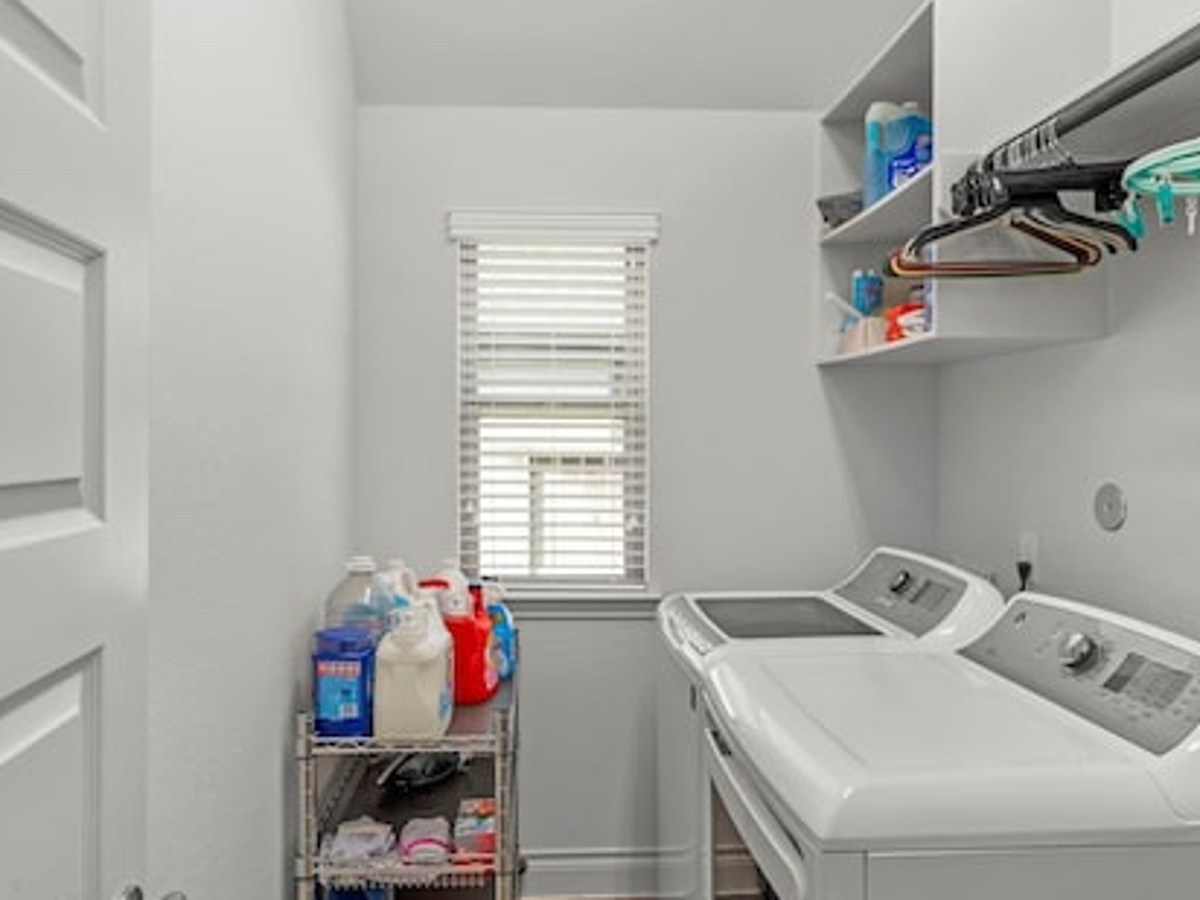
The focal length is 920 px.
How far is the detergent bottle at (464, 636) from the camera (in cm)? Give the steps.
Endpoints: (445, 567), (485, 703)
Real size ≈ 32.4 cm
Apparent size = √((485 − 445)² + (703 − 567)²) = 142 px
Depth = focal length × real size / apparent size = 920 × 32.4 / 142 = 209.9 cm
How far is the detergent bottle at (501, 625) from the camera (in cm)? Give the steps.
Endpoints: (493, 582), (511, 678)
Real size ≈ 24.6 cm
Apparent size = √((511 − 493)² + (678 − 582)²) = 98 px
Depth = focal length × real size / apparent size = 920 × 24.6 / 98 = 230.9 cm
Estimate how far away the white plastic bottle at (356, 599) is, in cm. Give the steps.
Endpoints: (356, 555), (356, 628)
Real size ≈ 16.5 cm
Apparent size = 628 − 555 = 73 px
Depth = focal length × real size / apparent size = 920 × 16.5 / 73 = 207.9 cm
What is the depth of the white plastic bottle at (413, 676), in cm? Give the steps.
Endpoints: (420, 591), (420, 742)
Real size ≈ 30.1 cm
Apparent size = 742 − 591 = 151 px
Depth = focal length × real size / apparent size = 920 × 30.1 / 151 = 183.4 cm
